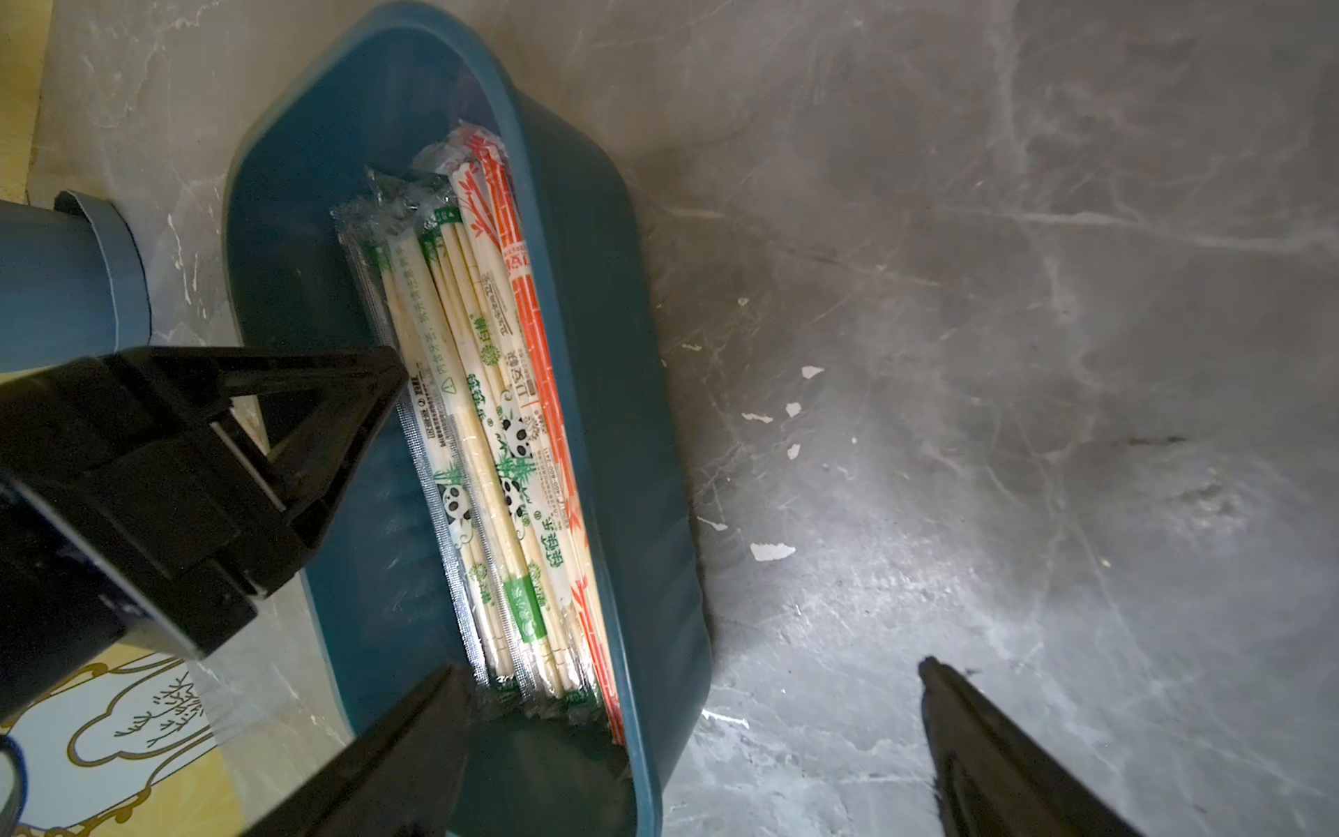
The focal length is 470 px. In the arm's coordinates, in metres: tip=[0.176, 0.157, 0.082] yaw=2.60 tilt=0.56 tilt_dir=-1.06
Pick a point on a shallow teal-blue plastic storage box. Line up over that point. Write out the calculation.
Shallow teal-blue plastic storage box: at (346, 111)
Where the gripper would land: (786, 536)
Error right in the picture ≈ -0.131 m
Error up in the picture ≈ 0.128 m
Picture right, in the arm's axes = (cos(yaw), sin(yaw)) = (cos(2.60), sin(2.60)) = (-0.857, 0.516)
Picture up, in the arm's axes = (-sin(yaw), cos(yaw)) = (-0.516, -0.857)
Move = error right · picture right + error up · picture up = -0.131 · (-0.857, 0.516) + 0.128 · (-0.516, -0.857) = (0.046, -0.177) m
New position = tip + move = (0.176, 0.157) + (0.046, -0.177) = (0.222, -0.020) m
Length of the move = √(0.046² + (-0.177)²) = 0.183 m
Already lined up (within 0.02 m)? 0.183 ≥ 0.02, so no
